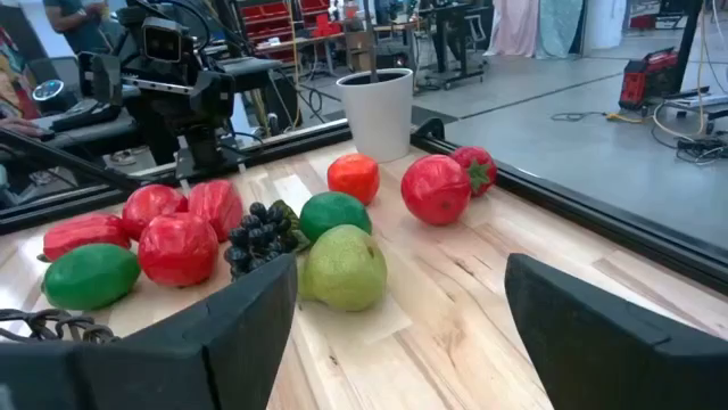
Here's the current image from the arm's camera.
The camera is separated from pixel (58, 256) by 0.414 m.
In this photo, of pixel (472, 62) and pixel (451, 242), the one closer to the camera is pixel (451, 242).
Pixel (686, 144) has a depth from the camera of 2.670 m.
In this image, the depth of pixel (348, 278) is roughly 0.309 m.
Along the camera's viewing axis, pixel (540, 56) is 5.656 m out.
